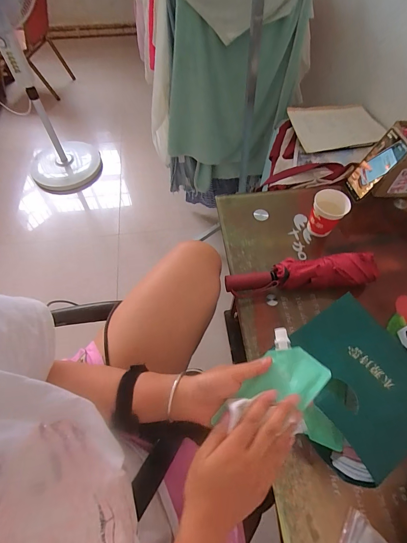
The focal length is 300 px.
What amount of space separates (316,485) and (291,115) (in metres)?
0.908

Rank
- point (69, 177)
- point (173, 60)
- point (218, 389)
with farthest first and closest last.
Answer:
point (69, 177)
point (173, 60)
point (218, 389)

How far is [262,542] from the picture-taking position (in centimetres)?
91.5

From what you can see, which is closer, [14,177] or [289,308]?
[289,308]

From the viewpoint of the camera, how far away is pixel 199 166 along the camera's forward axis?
1.214 meters

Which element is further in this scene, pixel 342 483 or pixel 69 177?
pixel 69 177

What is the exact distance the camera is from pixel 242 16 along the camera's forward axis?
0.807 meters

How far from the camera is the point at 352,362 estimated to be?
0.444 metres

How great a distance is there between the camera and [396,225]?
70.7 cm

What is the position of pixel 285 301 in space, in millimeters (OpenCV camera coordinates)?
(166, 60, 610)

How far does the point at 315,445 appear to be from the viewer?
0.470 metres

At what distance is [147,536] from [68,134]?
247.1 cm

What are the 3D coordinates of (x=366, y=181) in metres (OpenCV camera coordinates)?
(0.376, -0.208, 0.693)

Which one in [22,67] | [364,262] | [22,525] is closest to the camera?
[22,525]

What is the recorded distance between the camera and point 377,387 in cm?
42.5

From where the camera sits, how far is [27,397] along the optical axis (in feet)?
0.895

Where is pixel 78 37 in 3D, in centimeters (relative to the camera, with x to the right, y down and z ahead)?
(-88.3, -165.0, 211.0)

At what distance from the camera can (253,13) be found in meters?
0.792

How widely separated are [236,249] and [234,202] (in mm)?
139

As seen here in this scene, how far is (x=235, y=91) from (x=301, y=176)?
1.416ft

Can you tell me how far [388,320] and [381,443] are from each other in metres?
0.262

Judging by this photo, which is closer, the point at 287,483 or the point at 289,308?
the point at 287,483

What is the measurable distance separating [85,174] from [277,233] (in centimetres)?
140.6
